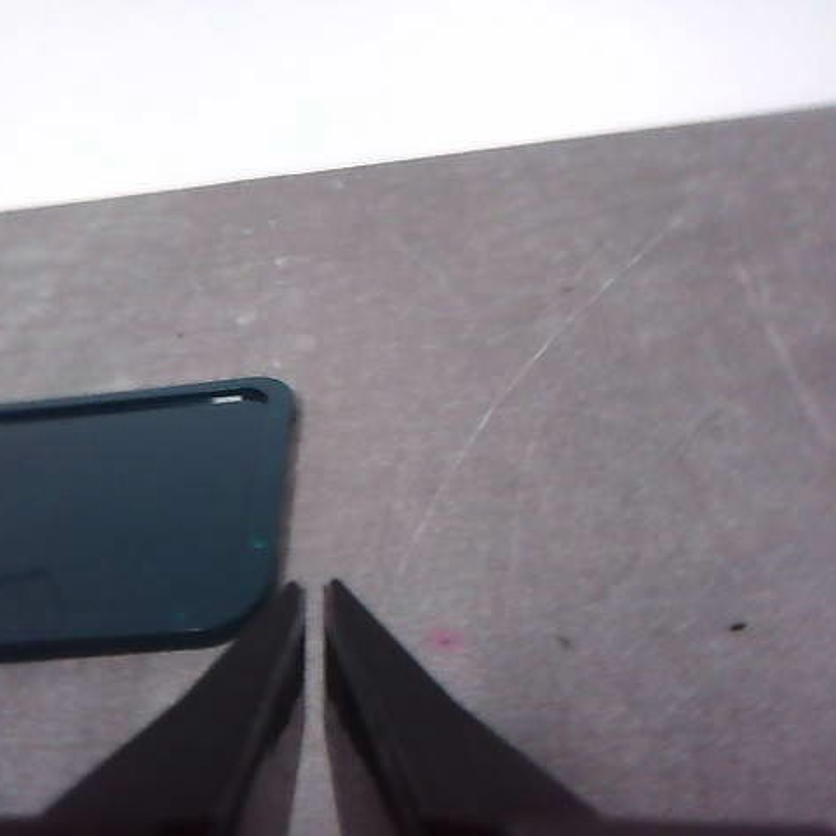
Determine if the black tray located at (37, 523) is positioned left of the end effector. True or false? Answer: true
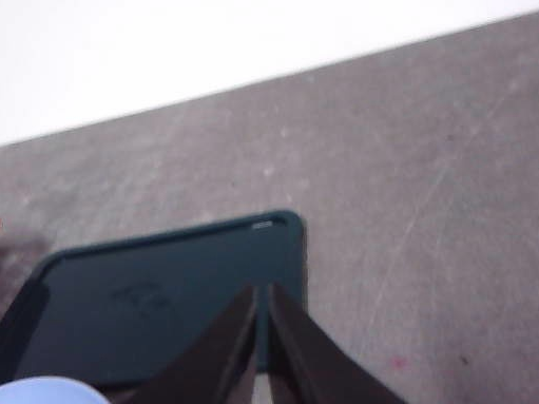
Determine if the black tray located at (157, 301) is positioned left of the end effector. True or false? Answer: true
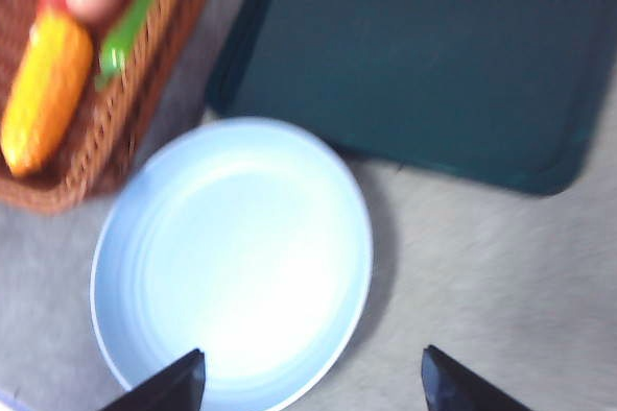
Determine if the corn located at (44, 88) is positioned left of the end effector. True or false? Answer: true
